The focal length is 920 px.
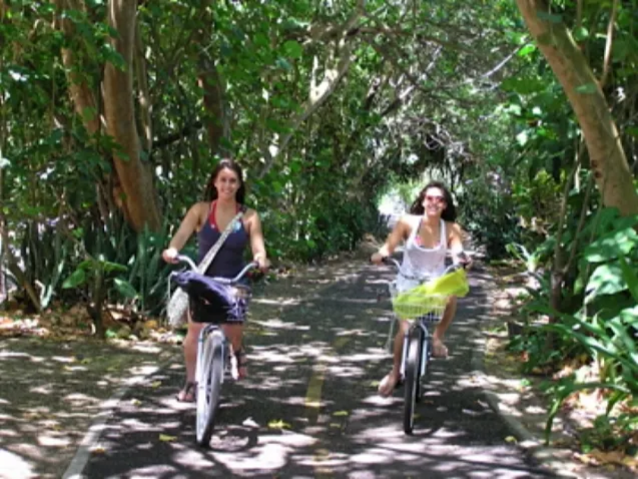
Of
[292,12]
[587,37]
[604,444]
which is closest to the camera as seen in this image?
[604,444]

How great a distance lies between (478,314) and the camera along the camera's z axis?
45.6ft

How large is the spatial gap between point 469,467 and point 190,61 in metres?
7.54

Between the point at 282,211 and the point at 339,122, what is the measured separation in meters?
4.48

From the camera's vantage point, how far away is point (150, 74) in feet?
39.7

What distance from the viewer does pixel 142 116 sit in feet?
37.1

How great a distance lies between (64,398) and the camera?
7.27 meters

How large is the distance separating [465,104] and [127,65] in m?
14.1

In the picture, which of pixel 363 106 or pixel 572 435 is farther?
pixel 363 106

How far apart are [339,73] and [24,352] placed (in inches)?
380

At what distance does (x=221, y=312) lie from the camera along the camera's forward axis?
20.4 ft

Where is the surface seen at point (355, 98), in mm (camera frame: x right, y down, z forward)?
(961, -3677, 24125)

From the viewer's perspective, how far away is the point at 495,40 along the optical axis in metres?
17.3

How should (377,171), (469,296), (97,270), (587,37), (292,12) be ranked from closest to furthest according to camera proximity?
(587,37), (97,270), (292,12), (469,296), (377,171)

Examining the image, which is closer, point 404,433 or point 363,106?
point 404,433

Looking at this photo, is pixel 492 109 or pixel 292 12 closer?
pixel 292 12

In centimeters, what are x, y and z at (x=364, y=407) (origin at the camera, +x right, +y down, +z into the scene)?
(36, 130, 720)

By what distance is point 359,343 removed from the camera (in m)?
10.5

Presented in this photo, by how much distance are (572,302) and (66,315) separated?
18.7 feet

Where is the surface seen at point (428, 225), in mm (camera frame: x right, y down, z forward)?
(853, -109, 7188)

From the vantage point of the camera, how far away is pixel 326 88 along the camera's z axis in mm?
16812

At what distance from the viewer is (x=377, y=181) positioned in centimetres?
3422

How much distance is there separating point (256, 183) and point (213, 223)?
5.33 meters
